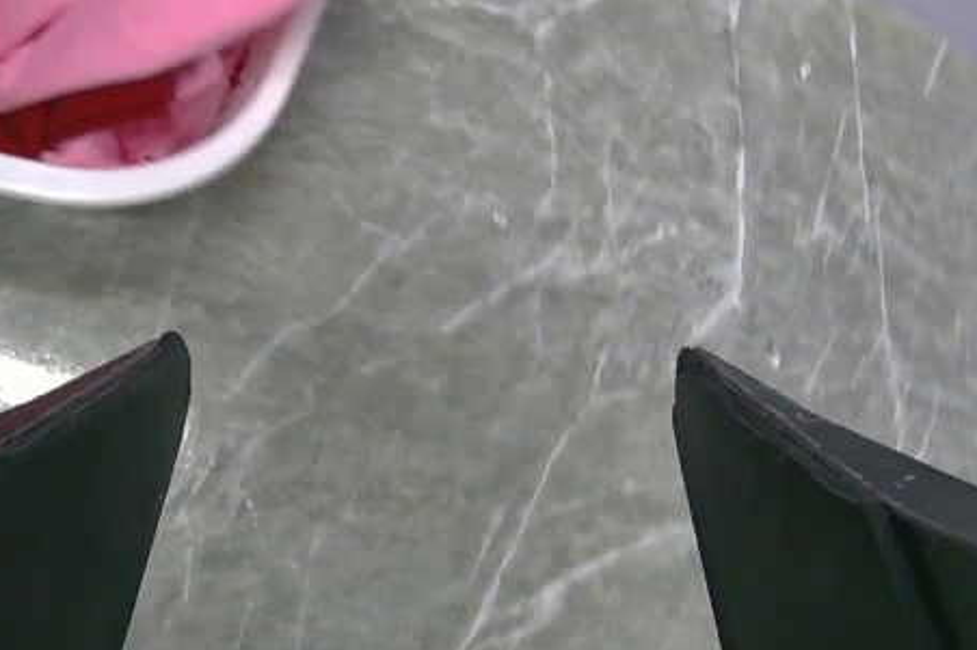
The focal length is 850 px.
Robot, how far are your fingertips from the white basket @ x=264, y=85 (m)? I estimate 0.183 metres.
